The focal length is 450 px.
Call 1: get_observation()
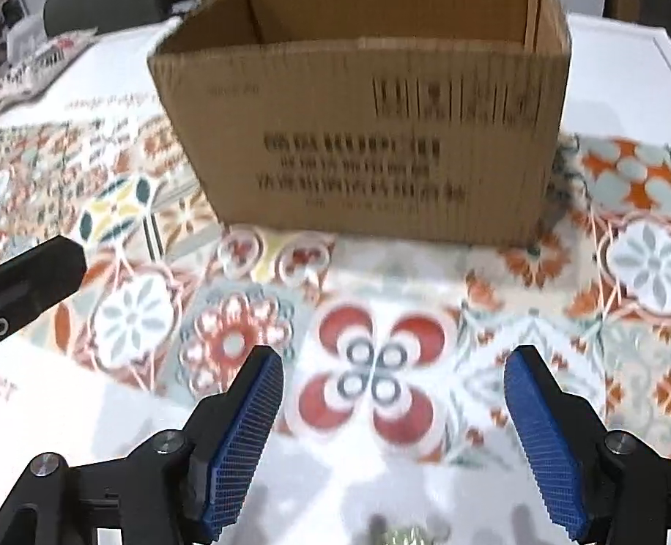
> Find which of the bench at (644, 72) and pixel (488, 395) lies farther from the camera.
The bench at (644, 72).
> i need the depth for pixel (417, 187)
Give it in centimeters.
Roughly 25.9 centimeters.
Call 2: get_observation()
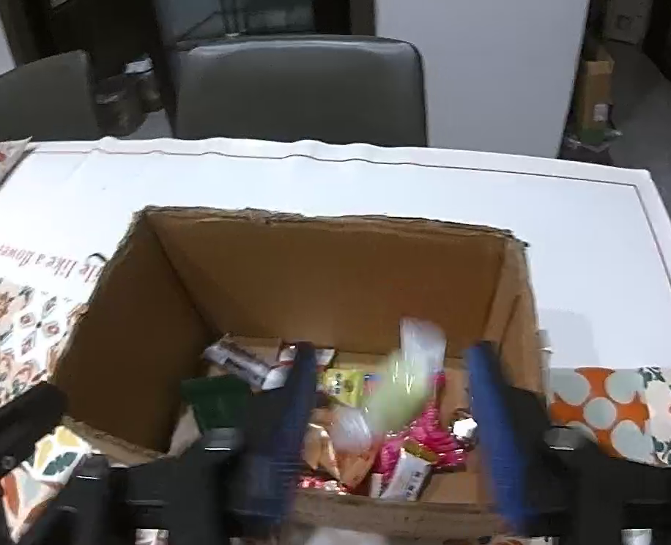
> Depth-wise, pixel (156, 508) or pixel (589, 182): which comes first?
Pixel (156, 508).
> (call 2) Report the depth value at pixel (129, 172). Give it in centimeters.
Roughly 58.2 centimeters.
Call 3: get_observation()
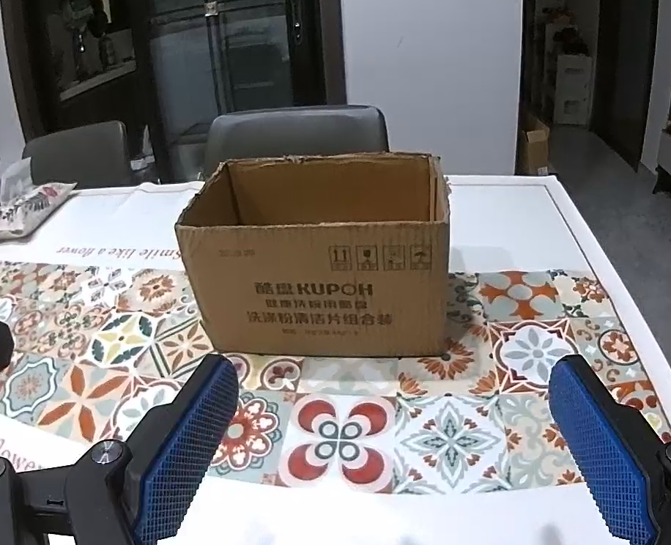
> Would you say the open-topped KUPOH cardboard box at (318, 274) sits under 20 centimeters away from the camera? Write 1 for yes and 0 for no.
0
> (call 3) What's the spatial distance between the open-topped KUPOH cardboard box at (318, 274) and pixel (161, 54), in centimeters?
Roughly 162.1 centimeters.
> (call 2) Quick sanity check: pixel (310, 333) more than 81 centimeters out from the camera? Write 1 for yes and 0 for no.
0
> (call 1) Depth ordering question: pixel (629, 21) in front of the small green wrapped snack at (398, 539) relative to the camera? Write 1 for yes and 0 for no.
0
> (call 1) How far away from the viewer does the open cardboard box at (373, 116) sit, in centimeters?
Roughly 22.3 centimeters.
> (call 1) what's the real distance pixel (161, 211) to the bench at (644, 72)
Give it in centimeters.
Roughly 53.8 centimeters.
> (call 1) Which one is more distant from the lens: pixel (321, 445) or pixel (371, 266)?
Pixel (371, 266).
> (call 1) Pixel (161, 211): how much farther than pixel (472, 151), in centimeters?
Roughly 15.2 centimeters.
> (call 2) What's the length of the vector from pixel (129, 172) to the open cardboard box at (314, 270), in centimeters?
Roughly 43.1 centimeters.
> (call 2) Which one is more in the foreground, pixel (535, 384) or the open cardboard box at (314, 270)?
Pixel (535, 384).
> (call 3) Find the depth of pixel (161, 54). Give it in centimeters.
Roughly 156.5 centimeters.
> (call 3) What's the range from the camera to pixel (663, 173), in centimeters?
Roughly 203.9 centimeters.
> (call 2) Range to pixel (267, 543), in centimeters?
Roughly 27.4 centimeters.
